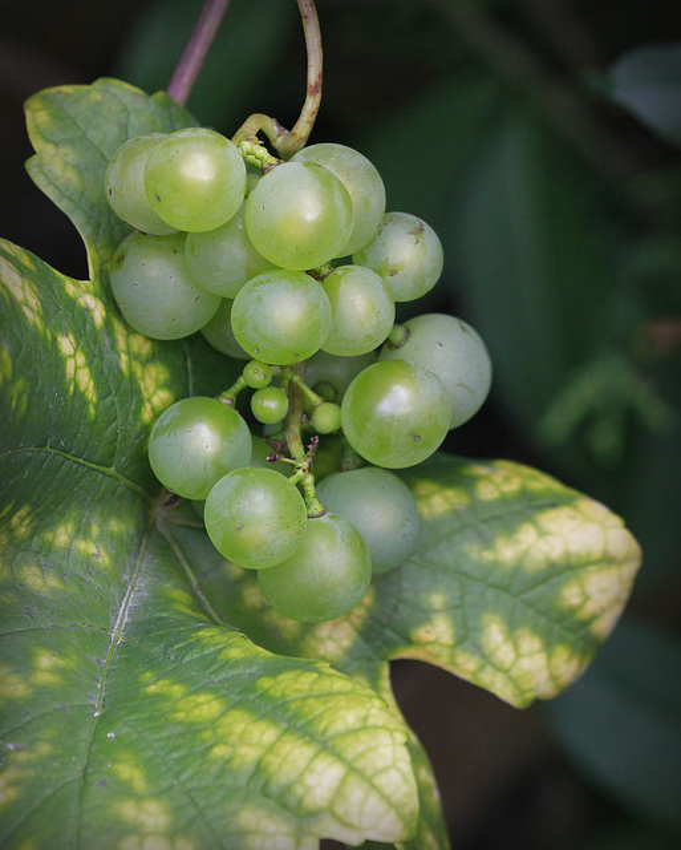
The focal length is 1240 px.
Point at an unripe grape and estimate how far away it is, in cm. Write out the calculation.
Location: (320, 573)
Edge pixels: (279, 612), (360, 534)
Apparent span = sqrt((360 - 279)^2 + (612 - 534)^2) = 112 px
Physical span ≈ 1.5 cm
Distance = focal length * physical span / apparent span = 1240 * 1.5 / 112 = 16.6 cm
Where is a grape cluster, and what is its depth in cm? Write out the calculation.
Location: (296, 347)
Edge pixels: (221, 136), (364, 594)
Apparent span = sqrt((364 - 221)^2 + (594 - 136)^2) = 480 px
Physical span ≈ 6.5 cm
Distance = focal length * physical span / apparent span = 1240 * 6.5 / 480 = 16.8 cm
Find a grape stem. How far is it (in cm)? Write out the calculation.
Location: (298, 442)
Edge pixels: (291, 367), (311, 517)
Apparent span = sqrt((311 - 291)^2 + (517 - 367)^2) = 151 px
Physical span ≈ 2.1 cm
Distance = focal length * physical span / apparent span = 1240 * 2.1 / 151 = 17.2 cm
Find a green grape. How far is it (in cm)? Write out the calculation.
Location: (449, 360)
Edge pixels: (412, 319), (483, 401)
Apparent span = sqrt((483 - 412)^2 + (401 - 319)^2) = 108 px
Physical span ≈ 1.6 cm
Distance = focal length * physical span / apparent span = 1240 * 1.6 / 108 = 18.4 cm
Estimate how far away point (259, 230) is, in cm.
15.9
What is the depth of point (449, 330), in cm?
18.1
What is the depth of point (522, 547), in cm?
19.9
